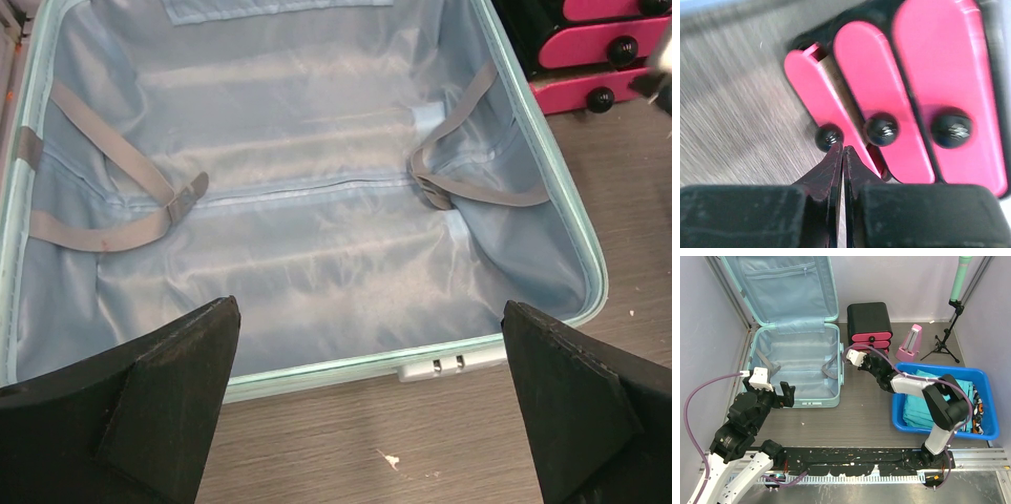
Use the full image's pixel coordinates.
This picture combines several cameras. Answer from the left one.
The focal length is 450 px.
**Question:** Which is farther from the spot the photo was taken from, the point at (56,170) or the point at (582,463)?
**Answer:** Of the point at (56,170) and the point at (582,463), the camera is farther from the point at (56,170).

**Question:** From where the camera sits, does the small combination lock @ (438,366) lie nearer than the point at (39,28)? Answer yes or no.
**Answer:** Yes.

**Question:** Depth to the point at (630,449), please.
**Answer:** The distance from the camera to the point at (630,449) comes out to 2.8 inches.

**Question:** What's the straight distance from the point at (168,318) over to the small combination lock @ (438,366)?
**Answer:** Straight-line distance, the point at (168,318) to the small combination lock @ (438,366): 9.5 inches.

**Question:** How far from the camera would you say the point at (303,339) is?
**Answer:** The point at (303,339) sits 16.1 inches from the camera.

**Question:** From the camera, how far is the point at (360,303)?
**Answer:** The point at (360,303) sits 16.5 inches from the camera.

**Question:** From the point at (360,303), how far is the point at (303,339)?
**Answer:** Between the point at (360,303) and the point at (303,339), the distance is 2.4 inches.

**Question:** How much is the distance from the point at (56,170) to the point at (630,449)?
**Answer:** From the point at (56,170) to the point at (630,449) it is 17.5 inches.

